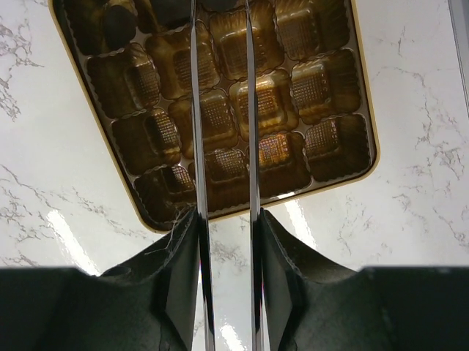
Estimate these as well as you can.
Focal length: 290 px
> Follow the gripper's pointing line: does it get within 5.1 cm of the gold tray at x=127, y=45?
No
> How far ahead along the tool axis is the gold tray from the TCP (cm)? Round it.
~10 cm
